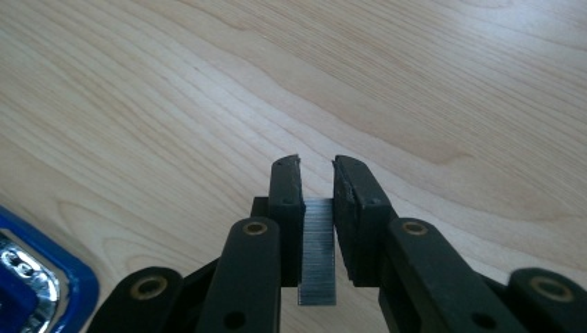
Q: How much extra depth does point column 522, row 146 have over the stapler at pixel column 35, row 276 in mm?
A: 25 millimetres.
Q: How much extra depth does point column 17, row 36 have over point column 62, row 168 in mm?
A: 23 millimetres.
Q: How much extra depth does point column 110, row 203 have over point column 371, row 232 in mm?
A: 70 millimetres.
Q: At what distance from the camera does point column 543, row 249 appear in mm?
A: 133 millimetres.
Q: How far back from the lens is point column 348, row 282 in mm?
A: 132 millimetres.
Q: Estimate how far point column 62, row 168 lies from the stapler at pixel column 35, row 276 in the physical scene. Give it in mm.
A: 54 millimetres.
